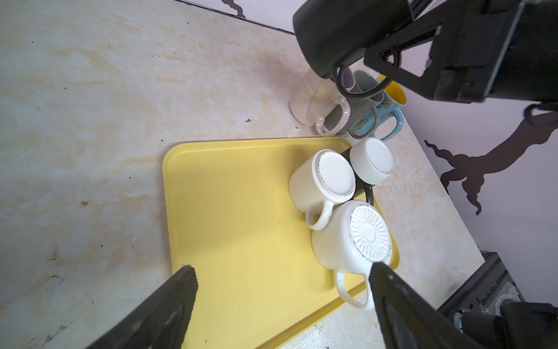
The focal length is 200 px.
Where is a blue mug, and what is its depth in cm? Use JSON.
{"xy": [394, 102], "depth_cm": 41.2}
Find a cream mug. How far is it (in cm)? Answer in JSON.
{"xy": [351, 244], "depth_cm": 24.7}
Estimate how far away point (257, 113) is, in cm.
38.8
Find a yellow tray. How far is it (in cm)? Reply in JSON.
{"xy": [239, 231], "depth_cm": 27.8}
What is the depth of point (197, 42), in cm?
39.7
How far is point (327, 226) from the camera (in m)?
0.279
